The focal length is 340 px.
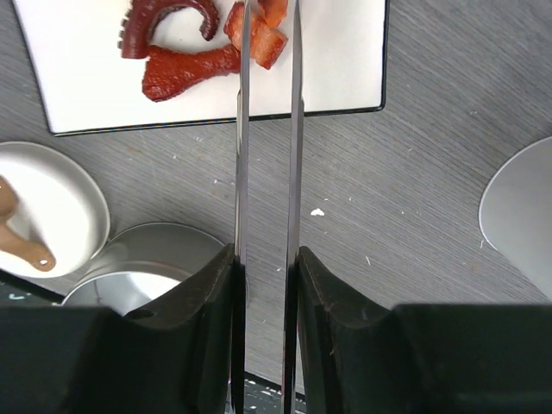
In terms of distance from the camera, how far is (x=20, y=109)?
233 millimetres

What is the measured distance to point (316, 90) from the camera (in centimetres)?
21.0

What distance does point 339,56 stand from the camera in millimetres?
202

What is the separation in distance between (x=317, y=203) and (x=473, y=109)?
0.127m

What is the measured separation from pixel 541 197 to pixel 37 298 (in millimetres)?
411

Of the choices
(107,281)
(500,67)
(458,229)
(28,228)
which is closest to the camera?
(500,67)

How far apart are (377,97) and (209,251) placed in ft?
0.532

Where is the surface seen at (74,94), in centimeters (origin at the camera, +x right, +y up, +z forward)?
(-12.2, 7.2, 20.8)

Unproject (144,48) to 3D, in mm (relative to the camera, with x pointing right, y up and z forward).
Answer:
(-73, 93, 194)

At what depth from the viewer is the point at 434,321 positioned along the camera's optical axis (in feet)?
0.109

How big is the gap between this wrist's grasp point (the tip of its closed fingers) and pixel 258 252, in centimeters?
13.7

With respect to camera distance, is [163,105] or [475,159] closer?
[163,105]

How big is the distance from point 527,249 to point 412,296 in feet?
0.354

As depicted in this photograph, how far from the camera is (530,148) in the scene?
243mm

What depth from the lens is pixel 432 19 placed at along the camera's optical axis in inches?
8.22

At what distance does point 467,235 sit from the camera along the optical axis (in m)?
0.278

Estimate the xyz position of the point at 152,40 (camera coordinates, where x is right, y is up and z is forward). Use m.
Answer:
(-0.071, 0.101, 0.200)

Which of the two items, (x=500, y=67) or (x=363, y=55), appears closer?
(x=363, y=55)

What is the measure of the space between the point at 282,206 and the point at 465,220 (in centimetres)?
14.9

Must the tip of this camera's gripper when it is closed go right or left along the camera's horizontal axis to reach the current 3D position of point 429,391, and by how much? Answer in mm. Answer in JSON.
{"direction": "right", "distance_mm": 16}

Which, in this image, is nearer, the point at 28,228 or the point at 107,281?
the point at 28,228

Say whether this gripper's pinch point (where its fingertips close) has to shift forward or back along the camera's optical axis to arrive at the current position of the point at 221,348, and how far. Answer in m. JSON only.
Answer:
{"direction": "back", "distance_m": 0.058}

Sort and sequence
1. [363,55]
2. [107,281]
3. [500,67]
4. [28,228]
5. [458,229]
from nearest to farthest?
[363,55] → [500,67] → [28,228] → [458,229] → [107,281]

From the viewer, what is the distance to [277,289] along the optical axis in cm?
30.3

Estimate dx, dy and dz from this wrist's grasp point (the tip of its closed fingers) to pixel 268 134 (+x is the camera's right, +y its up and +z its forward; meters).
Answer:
(0.000, 0.072, 0.092)

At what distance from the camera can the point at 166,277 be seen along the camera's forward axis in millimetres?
218

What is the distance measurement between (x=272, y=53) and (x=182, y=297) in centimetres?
15.7
